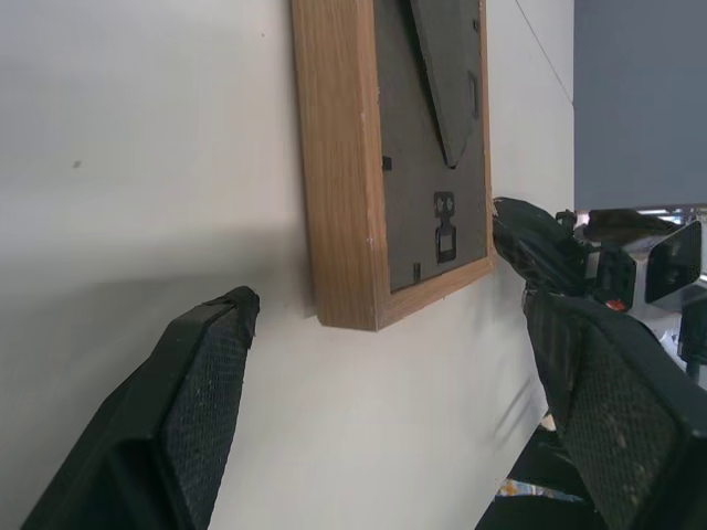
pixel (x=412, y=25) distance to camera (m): 0.141
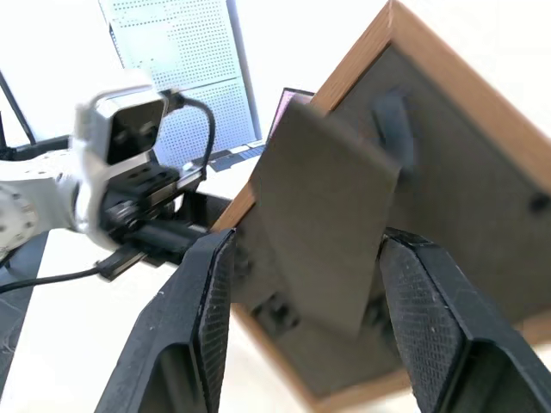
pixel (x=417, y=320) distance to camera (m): 0.075
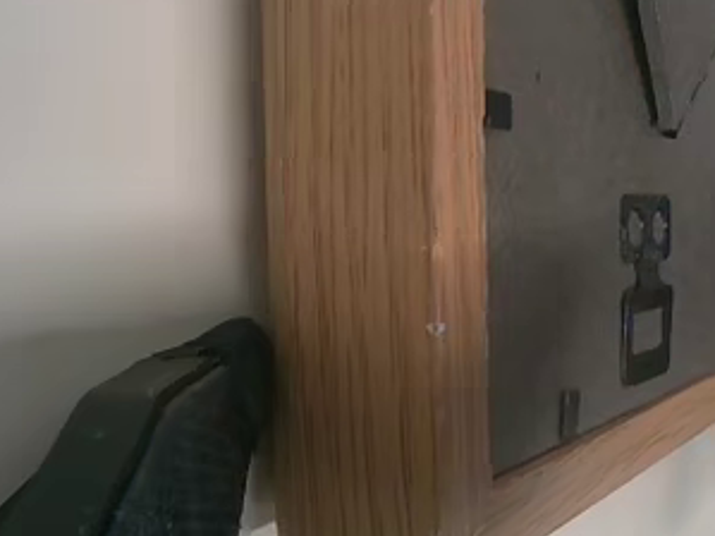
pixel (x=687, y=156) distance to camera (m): 0.152
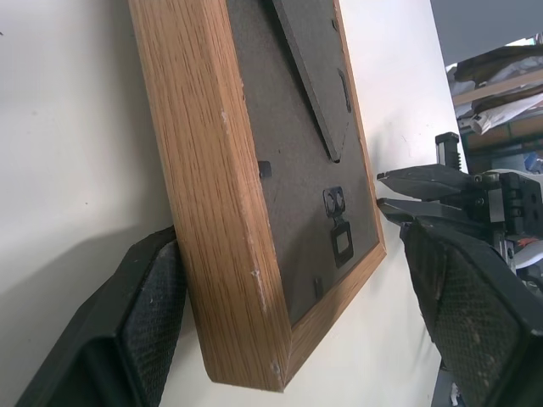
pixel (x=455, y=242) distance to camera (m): 0.076
